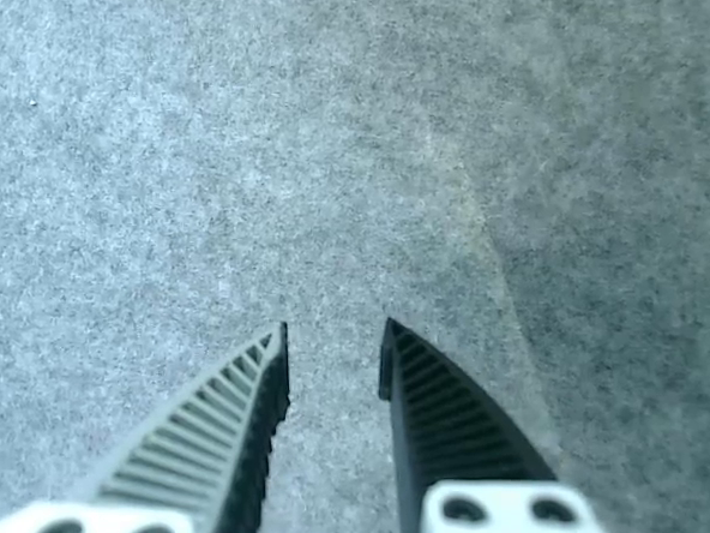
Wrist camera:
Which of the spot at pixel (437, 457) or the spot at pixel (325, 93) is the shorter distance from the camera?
spot at pixel (437, 457)

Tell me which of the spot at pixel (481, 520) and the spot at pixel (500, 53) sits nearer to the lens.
spot at pixel (481, 520)

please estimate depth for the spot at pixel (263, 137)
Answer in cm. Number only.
21.2

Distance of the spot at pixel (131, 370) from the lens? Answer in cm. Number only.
21.4

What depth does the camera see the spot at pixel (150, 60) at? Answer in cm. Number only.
22.2

